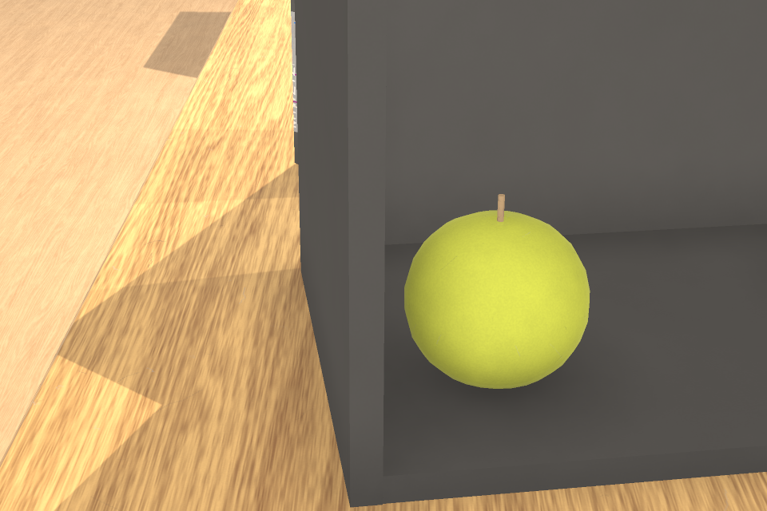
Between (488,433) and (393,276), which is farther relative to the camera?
(393,276)

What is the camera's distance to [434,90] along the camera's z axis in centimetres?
57.5

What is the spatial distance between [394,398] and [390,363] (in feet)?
0.09

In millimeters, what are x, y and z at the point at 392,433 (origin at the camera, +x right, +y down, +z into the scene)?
(3, 64, 452)

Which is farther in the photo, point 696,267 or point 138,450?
point 696,267

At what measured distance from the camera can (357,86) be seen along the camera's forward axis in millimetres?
368

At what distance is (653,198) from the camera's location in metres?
0.61

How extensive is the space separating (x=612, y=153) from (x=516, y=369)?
0.18 meters

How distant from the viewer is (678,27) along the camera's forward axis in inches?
22.82

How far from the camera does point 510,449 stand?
44.3 centimetres

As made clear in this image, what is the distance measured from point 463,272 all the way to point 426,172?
5.89 inches

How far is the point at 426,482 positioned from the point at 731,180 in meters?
0.27

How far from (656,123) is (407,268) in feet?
0.46

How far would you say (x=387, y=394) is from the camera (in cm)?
47.7

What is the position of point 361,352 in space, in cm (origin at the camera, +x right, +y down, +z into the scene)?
(-0.7, 3.1, 40.6)

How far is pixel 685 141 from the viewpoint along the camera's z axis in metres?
0.60

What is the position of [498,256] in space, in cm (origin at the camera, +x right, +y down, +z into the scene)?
(4.1, 0.0, 44.9)

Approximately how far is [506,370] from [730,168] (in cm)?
22.0

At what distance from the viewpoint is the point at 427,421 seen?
1.509 feet

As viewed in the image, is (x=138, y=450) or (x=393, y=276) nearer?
(x=138, y=450)

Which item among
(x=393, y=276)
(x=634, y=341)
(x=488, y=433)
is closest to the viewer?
(x=488, y=433)

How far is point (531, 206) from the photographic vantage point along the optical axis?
607 millimetres

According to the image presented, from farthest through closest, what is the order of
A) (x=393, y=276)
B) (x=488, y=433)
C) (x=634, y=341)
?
(x=393, y=276) → (x=634, y=341) → (x=488, y=433)
